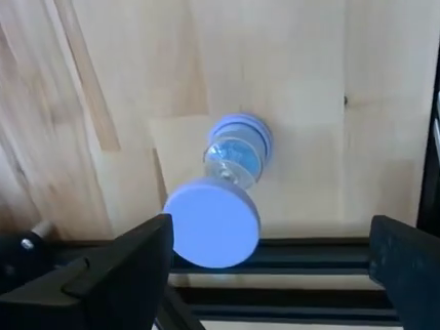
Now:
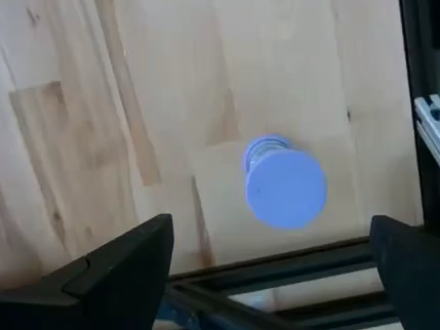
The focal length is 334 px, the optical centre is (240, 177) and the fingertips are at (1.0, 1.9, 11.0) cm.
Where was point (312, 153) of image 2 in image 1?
[293, 142]
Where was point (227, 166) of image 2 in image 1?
[192, 141]
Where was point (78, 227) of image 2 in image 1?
[41, 182]
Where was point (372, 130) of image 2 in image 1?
[374, 123]
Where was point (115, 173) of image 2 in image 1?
[72, 134]
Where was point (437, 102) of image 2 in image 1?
out of view
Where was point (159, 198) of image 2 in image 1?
[119, 166]
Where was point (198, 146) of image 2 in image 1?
[160, 116]
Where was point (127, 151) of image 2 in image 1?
[82, 110]
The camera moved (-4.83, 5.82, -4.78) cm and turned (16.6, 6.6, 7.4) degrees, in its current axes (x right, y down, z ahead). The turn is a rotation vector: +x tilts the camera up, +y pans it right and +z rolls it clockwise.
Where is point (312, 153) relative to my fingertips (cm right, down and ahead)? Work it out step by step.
Match in image 1: (293, 142)
Lens distortion: small
Without the rotation = (293, 142) rotated by (-16.6, -6.6, -7.4) degrees = (256, 235)
Shift in y = 235 - 153 = 82 px
Pixels from centre = 235 - 177 = 58 px
Depth = (focal length · move down - pixels from centre · move ahead) / shift = (334 · 5.82 - 58 · (-4.78)) / 82 = (1943.88 - (-277.24)) / 82 = 2221.12 / 82 = 27.1 cm
Right of the camera = (x - centre x) · depth / focal length = (312 - 240) · 27.1 / 334 = 5.8 cm
Down from the camera = (y - centre y) · depth / focal length = (153 - 177) · 27.1 / 334 = -1.9 cm
From the fingertips = (right, down, depth) - fingertips = (5.8, -1.9, 27.1) - (1.0, 1.9, 11.0) = (4.8, -3.8, 16.1) cm
Would closing now pinch that exact spot? no
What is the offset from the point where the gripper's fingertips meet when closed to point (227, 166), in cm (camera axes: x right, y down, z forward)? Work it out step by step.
Match in image 1: (192, 141)
Lens distortion: small
Without the rotation = (192, 141) rotated by (-16.6, -6.6, -7.4) degrees = (153, 248)
Shift in y = 248 - 166 = 82 px
Pixels from centre = 248 - 177 = 71 px
Depth = (focal length · move down - pixels from centre · move ahead) / shift = (334 · 5.82 - 71 · (-4.78)) / 82 = (1943.88 - (-339.38)) / 82 = 2283.26 / 82 = 27.8 cm
Right of the camera = (x - centre x) · depth / focal length = (227 - 240) · 27.8 / 334 = -1.1 cm
Down from the camera = (y - centre y) · depth / focal length = (166 - 177) · 27.8 / 334 = -0.9 cm
From the fingertips = (right, down, depth) - fingertips = (-1.1, -0.9, 27.8) - (1.0, 1.9, 11.0) = (-2.1, -2.8, 16.8) cm
Would closing now pinch that exact spot? no
